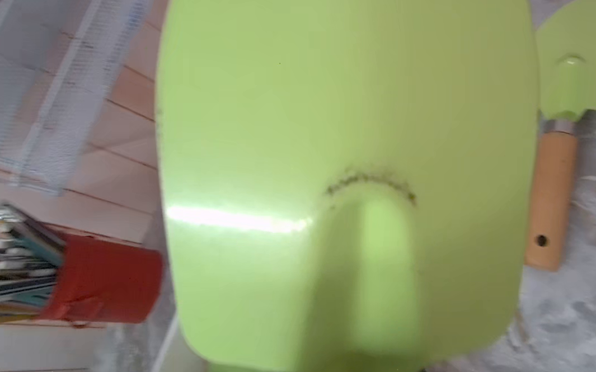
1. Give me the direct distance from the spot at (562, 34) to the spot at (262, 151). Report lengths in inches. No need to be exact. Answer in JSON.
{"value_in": 10}
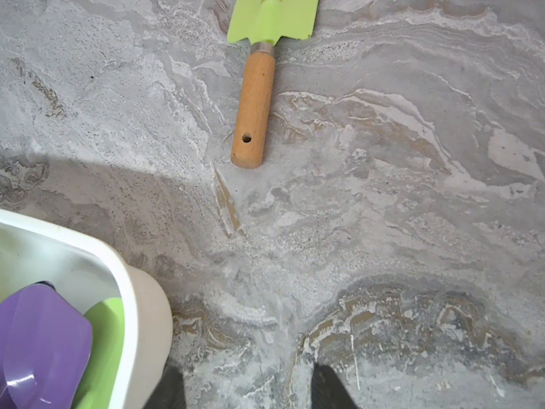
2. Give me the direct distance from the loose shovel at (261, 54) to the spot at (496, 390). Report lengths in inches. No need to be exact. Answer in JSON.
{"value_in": 9}
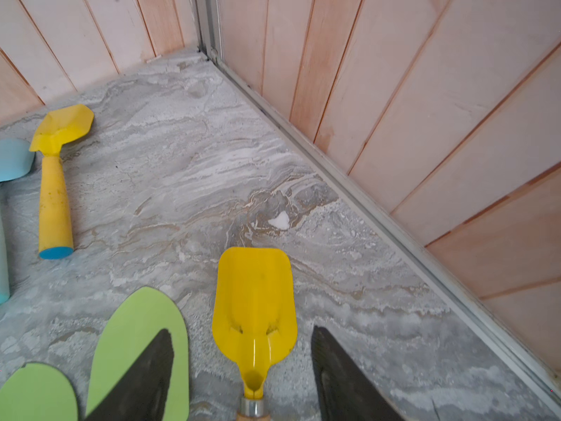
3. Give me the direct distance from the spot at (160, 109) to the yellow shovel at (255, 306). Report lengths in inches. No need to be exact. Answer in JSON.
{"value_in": 11}
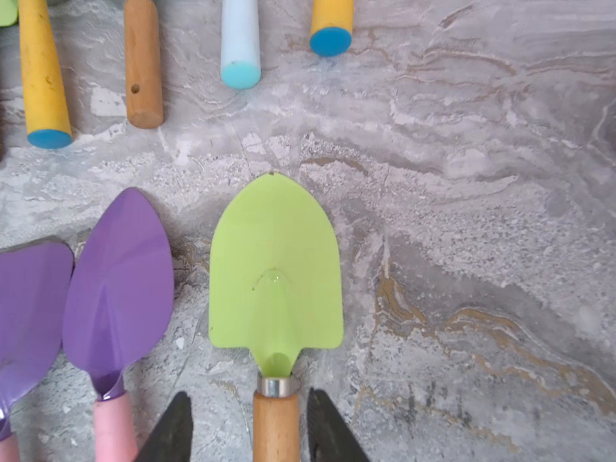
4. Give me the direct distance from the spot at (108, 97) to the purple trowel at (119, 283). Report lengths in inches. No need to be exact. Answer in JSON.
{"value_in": 5}
